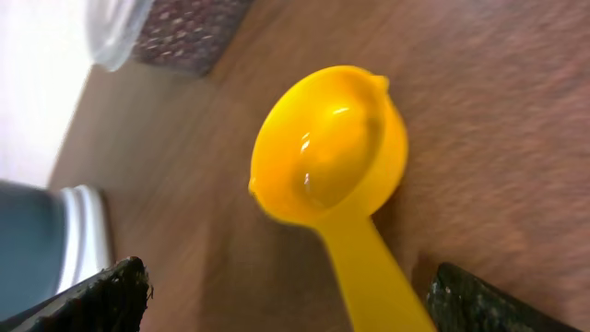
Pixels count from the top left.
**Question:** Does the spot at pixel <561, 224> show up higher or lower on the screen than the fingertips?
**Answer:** Higher.

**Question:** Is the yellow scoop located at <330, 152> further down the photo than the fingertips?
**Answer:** No.

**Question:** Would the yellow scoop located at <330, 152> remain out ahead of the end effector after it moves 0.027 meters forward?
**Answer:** Yes.

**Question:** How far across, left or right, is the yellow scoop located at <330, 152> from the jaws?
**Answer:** Right 1.8 centimeters.

